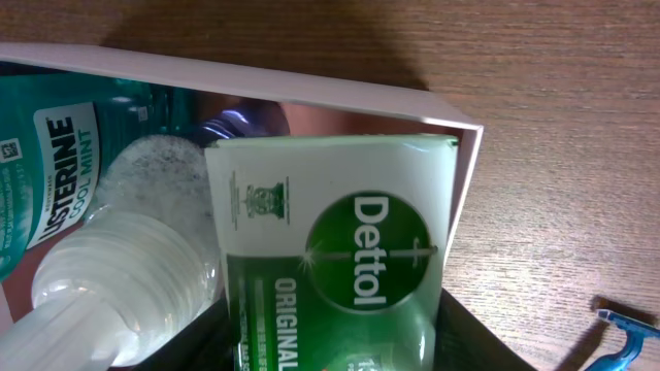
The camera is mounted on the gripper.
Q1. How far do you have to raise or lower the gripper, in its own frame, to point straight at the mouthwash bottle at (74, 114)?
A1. Shift 44 mm up.

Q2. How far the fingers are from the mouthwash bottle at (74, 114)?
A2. Close to 115 mm.

